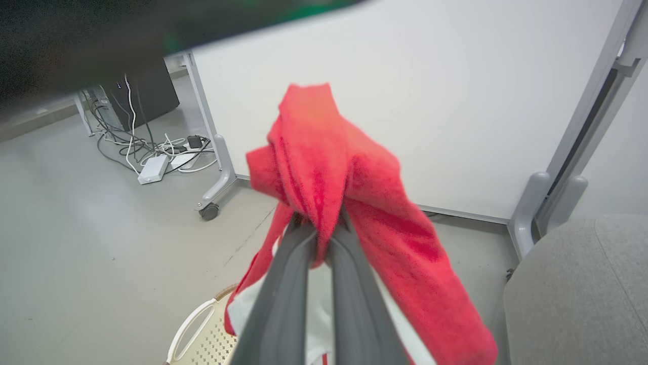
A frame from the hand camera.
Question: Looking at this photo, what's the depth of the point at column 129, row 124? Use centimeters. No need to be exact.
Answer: Depth: 155 cm.

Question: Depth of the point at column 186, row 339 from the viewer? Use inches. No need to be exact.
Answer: It's about 16 in away.

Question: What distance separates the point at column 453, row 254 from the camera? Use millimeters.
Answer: Around 692 mm.

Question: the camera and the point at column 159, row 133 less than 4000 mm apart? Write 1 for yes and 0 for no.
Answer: 1

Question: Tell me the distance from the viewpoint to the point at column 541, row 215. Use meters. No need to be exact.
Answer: It's roughly 0.64 m from the lens.

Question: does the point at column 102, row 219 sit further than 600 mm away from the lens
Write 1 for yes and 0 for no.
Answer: 1

